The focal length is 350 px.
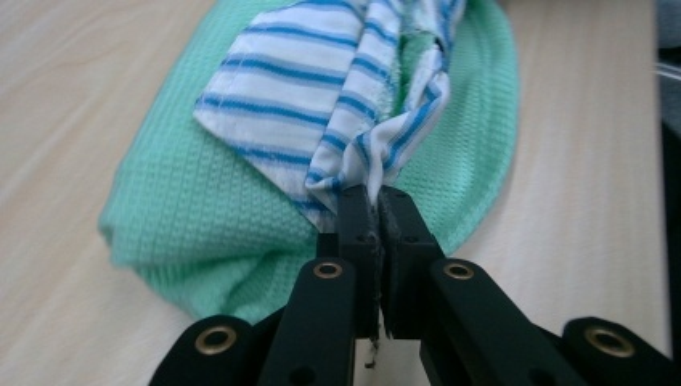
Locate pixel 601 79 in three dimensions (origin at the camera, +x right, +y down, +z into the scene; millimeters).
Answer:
(121, -52, 159)

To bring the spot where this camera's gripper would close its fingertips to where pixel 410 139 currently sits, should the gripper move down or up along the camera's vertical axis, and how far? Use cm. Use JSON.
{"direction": "up", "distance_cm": 2.2}

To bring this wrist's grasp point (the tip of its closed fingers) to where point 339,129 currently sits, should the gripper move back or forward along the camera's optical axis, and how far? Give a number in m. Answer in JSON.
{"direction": "back", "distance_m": 0.018}

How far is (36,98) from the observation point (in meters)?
0.143

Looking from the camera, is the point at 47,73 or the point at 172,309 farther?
the point at 47,73

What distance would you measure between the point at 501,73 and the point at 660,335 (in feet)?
0.360

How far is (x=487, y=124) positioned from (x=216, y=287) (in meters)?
0.117

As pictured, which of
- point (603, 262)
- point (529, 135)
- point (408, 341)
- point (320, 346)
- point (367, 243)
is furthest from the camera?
point (529, 135)

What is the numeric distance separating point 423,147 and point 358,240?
0.064m

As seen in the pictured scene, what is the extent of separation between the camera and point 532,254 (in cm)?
12.0

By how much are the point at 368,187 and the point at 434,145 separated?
4.8cm

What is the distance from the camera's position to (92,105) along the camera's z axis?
14.3 cm

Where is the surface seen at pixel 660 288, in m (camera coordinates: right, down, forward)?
(0.108, 0.032, 0.116)

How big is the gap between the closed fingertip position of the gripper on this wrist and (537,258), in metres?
0.061

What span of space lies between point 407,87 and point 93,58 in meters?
0.142

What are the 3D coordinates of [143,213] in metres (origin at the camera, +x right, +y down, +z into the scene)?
(-0.047, 0.005, 0.083)

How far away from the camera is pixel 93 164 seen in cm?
13.1

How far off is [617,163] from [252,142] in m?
0.143

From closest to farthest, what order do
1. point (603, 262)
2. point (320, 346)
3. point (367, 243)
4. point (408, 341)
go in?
point (320, 346) → point (367, 243) → point (408, 341) → point (603, 262)

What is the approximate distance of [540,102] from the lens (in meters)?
0.152

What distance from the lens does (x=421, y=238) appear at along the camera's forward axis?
0.239ft

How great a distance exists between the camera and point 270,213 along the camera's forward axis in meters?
0.087

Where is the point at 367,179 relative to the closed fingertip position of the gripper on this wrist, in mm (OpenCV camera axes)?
(-3, -10, -17)

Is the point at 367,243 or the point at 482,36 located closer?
the point at 367,243

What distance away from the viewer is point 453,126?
0.458ft

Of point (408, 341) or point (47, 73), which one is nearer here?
point (408, 341)

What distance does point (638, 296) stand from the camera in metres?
0.115
